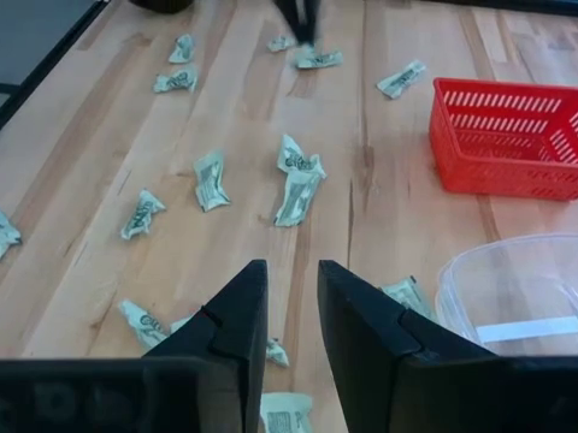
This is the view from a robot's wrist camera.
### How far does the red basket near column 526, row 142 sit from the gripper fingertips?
around 41.6 cm

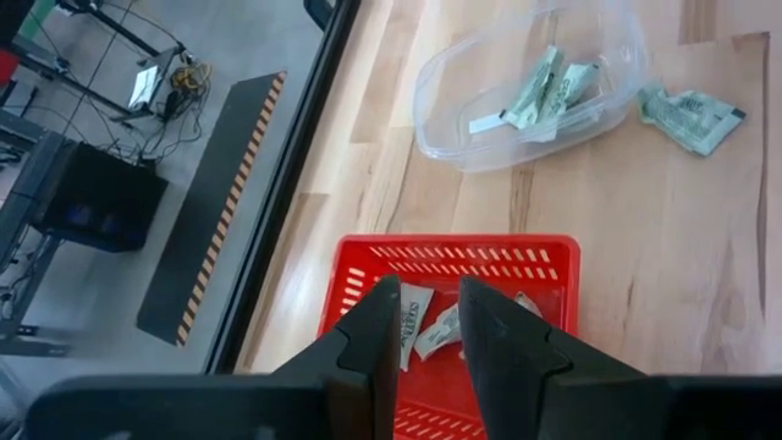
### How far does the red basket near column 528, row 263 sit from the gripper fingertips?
around 13.2 cm

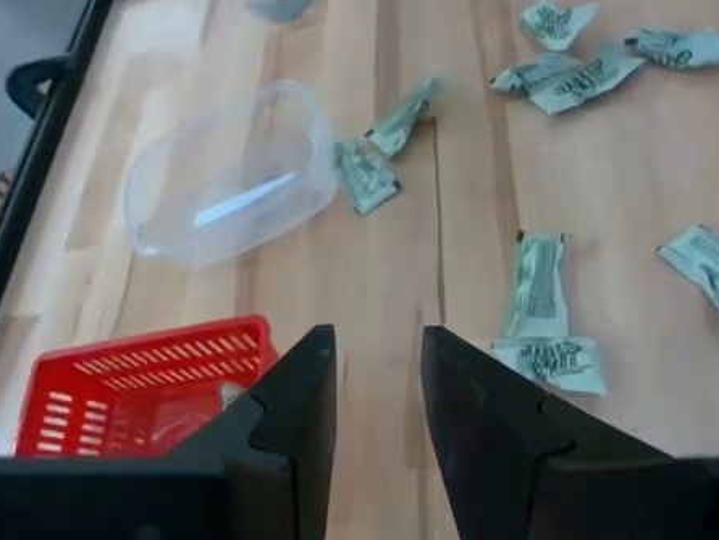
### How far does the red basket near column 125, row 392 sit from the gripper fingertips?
around 26.3 cm

